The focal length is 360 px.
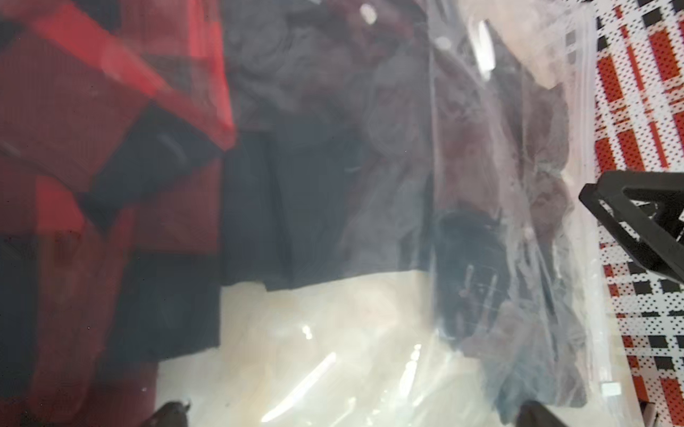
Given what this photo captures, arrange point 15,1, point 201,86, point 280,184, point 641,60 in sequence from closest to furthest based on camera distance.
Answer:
point 15,1
point 201,86
point 280,184
point 641,60

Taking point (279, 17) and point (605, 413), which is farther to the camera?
point (605, 413)

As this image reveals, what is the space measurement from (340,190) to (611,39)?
62.6cm

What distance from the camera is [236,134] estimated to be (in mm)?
144

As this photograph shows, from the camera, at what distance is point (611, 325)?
47.7cm

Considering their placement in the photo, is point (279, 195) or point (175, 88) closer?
point (175, 88)

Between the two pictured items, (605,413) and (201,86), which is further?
(605,413)

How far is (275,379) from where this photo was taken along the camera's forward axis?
15.6cm

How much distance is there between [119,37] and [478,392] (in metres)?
0.272

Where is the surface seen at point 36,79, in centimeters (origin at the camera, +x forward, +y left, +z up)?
(10.5, 8.8, 3.6)

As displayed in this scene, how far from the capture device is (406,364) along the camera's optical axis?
0.678 feet

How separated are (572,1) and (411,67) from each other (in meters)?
0.566

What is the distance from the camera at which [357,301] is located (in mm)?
190

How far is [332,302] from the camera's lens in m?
0.180

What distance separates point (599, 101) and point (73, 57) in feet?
2.287

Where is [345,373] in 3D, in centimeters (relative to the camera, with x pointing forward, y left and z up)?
(17.9, -0.2, -7.5)

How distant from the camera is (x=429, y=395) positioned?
21.5cm

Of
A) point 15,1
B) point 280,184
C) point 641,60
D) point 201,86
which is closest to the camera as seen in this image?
point 15,1

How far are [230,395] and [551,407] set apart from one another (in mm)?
294

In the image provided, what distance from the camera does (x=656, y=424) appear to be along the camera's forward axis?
524 millimetres

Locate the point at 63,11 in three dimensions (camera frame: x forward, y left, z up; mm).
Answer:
(110, 84, 57)

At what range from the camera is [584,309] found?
0.421m

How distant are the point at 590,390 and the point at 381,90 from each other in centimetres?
39.1
